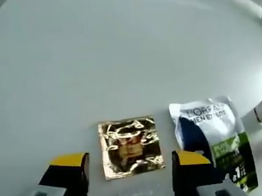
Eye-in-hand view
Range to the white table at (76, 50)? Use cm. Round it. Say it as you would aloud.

twenty-one centimetres

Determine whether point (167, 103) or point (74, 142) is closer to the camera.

point (74, 142)

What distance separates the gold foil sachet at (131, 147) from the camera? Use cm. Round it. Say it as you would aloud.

fifteen centimetres

